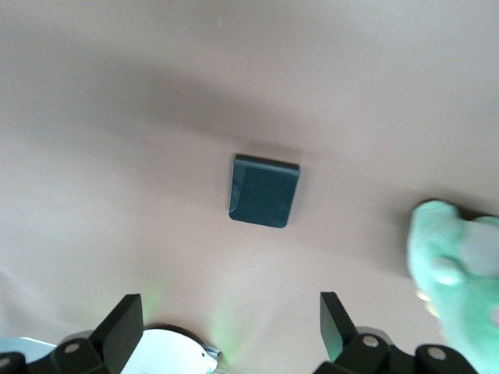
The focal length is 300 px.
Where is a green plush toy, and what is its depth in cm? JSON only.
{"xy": [460, 264], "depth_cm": 25.6}
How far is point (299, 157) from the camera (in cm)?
31.7
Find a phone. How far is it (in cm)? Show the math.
Location: (264, 191)
Opposite edges: (230, 186), (293, 197)
Apparent size = sqrt((293 - 230)^2 + (197 - 186)^2) = 64 px
Physical size ≈ 7.0 cm
Depth = focal length * physical size / apparent size = 300 * 7.0 / 64 = 32.8 cm
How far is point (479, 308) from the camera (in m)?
0.226
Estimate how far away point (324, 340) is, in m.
0.140
